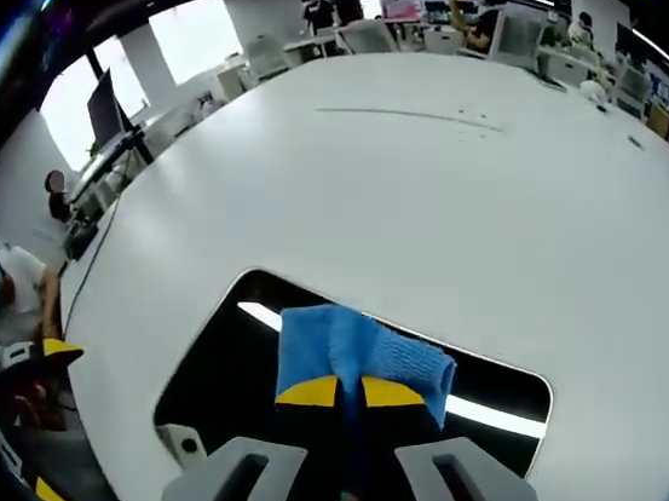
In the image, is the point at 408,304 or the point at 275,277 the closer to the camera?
the point at 408,304

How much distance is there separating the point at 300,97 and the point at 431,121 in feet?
1.046

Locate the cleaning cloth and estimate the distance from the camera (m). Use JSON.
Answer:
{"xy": [353, 356], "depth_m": 0.110}

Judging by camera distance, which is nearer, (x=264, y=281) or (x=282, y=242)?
(x=264, y=281)

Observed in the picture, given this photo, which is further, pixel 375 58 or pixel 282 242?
pixel 375 58

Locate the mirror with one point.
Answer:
(226, 361)

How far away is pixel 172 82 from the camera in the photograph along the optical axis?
3.210 m

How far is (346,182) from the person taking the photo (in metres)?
0.239

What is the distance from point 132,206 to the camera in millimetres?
387

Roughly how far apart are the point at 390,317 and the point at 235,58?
15.096 feet

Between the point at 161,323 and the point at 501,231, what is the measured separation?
11.68 inches

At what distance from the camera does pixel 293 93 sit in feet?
1.690

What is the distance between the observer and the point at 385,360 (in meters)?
0.106

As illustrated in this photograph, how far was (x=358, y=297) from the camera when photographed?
16.1 cm

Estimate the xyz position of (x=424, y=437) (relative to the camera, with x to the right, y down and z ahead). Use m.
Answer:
(0.027, 0.056, 0.058)

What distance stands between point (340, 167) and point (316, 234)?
9.3cm

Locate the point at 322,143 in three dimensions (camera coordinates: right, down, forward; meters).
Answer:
(-0.016, -0.135, 0.302)

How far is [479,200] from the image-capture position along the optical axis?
18.8 centimetres

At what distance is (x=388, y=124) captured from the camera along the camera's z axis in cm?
30.2
